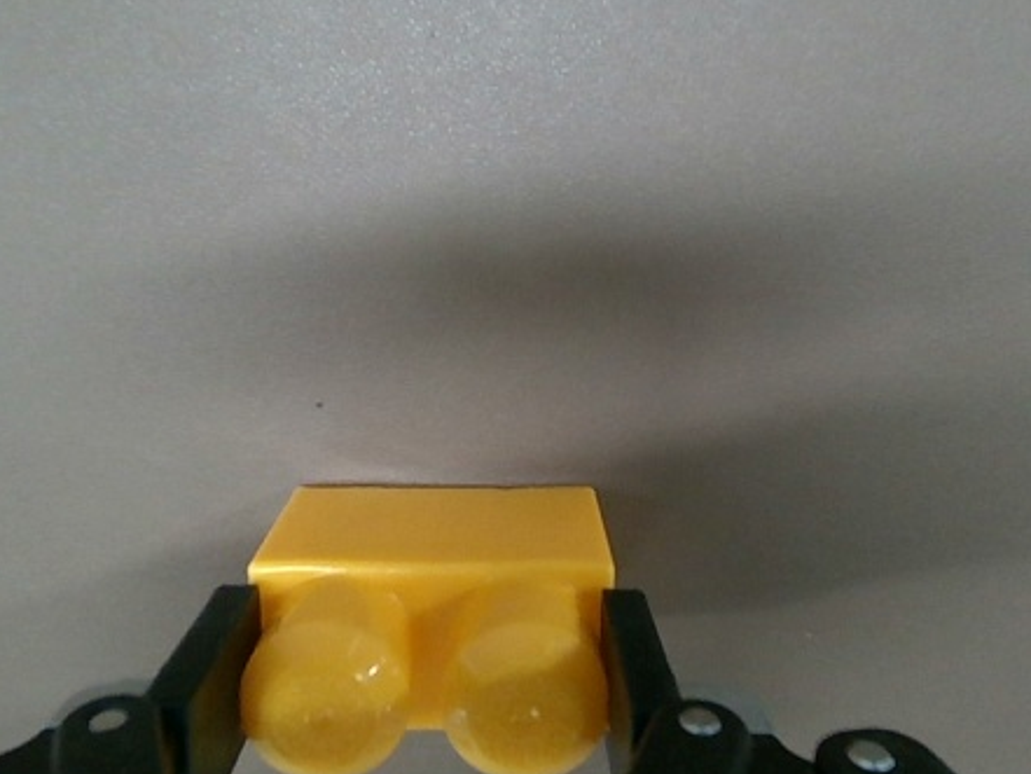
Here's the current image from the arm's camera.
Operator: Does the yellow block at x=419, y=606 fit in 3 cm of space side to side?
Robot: nope
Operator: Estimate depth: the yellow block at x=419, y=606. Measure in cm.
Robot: 15.4 cm
